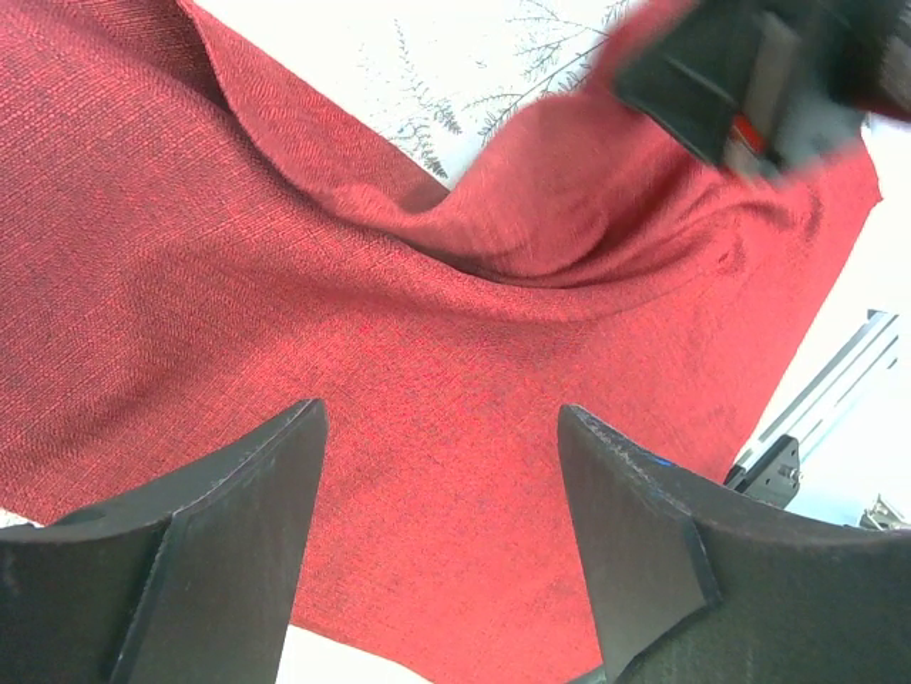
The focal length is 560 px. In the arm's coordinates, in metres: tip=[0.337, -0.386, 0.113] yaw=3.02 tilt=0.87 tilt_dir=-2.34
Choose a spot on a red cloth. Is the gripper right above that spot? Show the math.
Red cloth: pixel (222, 252)
Spot straight below the gripper: (311, 352)
Gap right in the picture ≈ -0.032 m
Gap up in the picture ≈ 0.039 m
Picture right, in the arm's axes = (cos(yaw), sin(yaw)) = (cos(3.02), sin(3.02)) = (-0.993, 0.121)
Picture up, in the arm's axes = (-sin(yaw), cos(yaw)) = (-0.121, -0.993)
Move = gap right · picture right + gap up · picture up = -0.032 · (-0.993, 0.121) + 0.039 · (-0.121, -0.993) = (0.027, -0.043) m
Goal = tip + move = (0.337, -0.386) + (0.027, -0.043) = (0.364, -0.429) m
Distance to move = √(0.027² + (-0.043)²) = 0.051 m
Lined up (within 0.02 m)? 0.051 ≥ 0.02, so no
